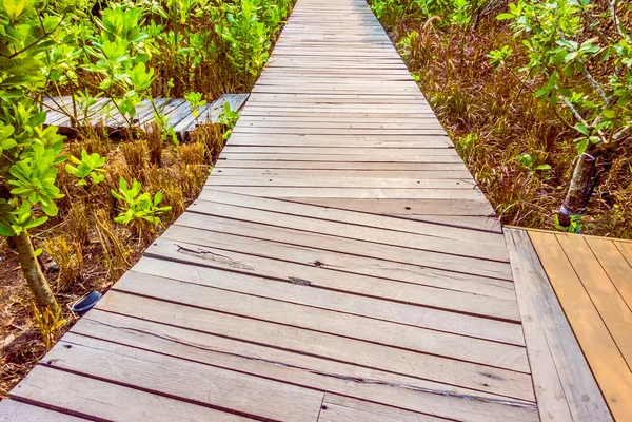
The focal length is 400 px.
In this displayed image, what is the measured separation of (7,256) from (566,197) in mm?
3284

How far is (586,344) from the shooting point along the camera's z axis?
1.45 meters

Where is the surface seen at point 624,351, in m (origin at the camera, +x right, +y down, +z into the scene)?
(1.08, 0.49, 1.42)

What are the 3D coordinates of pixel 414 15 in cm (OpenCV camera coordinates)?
(170, -337, 698)

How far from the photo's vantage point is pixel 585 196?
2.38 metres

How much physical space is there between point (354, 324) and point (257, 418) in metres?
0.49

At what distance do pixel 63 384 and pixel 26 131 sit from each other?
34.7 inches

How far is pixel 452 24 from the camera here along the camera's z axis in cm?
542

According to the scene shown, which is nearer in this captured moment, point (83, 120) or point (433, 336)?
point (433, 336)

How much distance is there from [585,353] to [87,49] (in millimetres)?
3026

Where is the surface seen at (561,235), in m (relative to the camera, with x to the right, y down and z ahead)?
(1.23, 0.12, 2.03)

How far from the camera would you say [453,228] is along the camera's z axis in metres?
2.10

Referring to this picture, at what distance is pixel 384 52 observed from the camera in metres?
5.23

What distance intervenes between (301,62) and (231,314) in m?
4.03

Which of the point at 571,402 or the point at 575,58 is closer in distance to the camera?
the point at 571,402

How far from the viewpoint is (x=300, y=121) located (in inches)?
133

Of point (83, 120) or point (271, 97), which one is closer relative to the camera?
point (83, 120)

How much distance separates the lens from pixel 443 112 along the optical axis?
3.91m

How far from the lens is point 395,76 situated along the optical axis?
4.39 m

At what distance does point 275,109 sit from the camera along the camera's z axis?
143 inches

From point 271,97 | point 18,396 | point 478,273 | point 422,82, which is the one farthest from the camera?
point 422,82

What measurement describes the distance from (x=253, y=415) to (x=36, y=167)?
1.12 meters

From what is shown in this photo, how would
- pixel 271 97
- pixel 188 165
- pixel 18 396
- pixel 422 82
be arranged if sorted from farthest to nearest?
pixel 422 82 > pixel 271 97 > pixel 188 165 > pixel 18 396
